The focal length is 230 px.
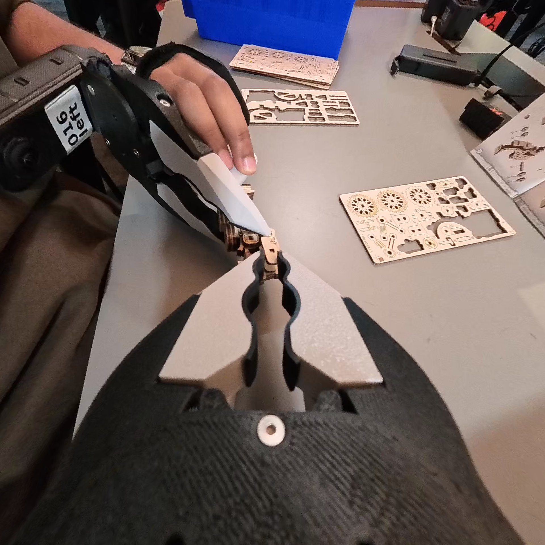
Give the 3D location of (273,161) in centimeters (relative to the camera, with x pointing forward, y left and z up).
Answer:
(27.8, -0.2, 13.4)

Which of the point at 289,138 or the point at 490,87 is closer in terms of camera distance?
the point at 289,138

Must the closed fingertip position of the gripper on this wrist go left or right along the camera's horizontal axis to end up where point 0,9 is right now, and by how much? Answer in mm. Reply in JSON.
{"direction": "left", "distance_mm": 233}

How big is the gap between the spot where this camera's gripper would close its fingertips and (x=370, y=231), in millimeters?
130

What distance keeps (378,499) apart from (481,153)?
407 mm

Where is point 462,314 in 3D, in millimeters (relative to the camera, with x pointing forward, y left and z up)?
(196, -163, -36)

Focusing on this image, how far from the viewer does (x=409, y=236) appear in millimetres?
231

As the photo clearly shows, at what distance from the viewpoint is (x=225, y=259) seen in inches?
8.26

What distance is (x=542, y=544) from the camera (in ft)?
0.429

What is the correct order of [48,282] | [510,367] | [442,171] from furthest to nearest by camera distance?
[442,171]
[510,367]
[48,282]

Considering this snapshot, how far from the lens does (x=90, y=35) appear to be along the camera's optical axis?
0.215 meters

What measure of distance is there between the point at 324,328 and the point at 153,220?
0.696ft

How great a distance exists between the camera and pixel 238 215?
15.4 centimetres

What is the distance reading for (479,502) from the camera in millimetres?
43

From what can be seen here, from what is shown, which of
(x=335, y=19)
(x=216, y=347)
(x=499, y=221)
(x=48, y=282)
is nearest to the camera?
(x=216, y=347)

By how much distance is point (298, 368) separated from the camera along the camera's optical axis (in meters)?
0.071

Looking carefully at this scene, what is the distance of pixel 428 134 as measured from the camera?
0.325m

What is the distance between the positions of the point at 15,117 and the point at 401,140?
1.252ft

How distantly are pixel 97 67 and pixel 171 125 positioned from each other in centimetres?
6.4

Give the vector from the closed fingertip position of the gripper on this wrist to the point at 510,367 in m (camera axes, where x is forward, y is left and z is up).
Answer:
(0.025, -0.184, -0.088)

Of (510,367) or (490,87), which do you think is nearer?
(510,367)

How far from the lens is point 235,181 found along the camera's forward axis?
5.94 inches

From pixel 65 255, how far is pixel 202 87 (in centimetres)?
15.2

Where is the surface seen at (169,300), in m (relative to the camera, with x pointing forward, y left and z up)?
(0.188, 0.085, -0.023)

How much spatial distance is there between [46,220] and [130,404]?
0.634 ft

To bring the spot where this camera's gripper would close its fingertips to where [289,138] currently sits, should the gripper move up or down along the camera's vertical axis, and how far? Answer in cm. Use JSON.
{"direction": "up", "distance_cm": 16.2}

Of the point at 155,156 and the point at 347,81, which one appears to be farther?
the point at 347,81
